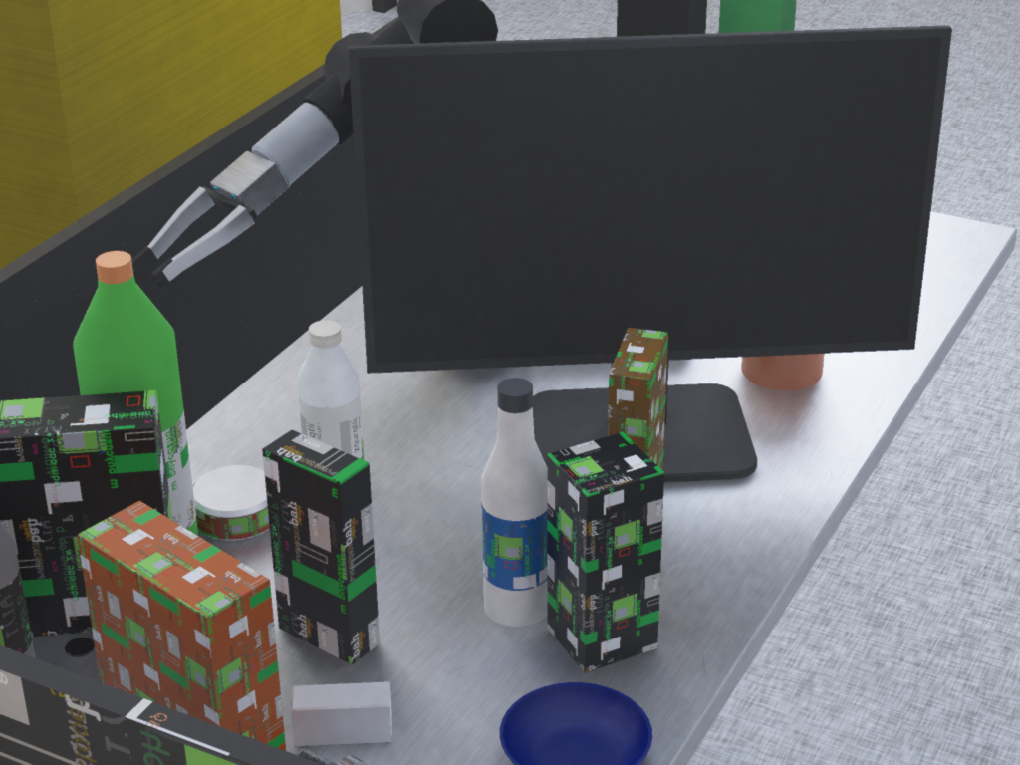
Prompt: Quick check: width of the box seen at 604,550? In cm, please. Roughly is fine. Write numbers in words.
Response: Ten centimetres.

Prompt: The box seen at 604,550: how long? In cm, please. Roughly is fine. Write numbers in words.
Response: Twenty centimetres.

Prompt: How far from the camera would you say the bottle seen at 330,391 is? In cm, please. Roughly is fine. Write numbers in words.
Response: One hundred eighty centimetres.

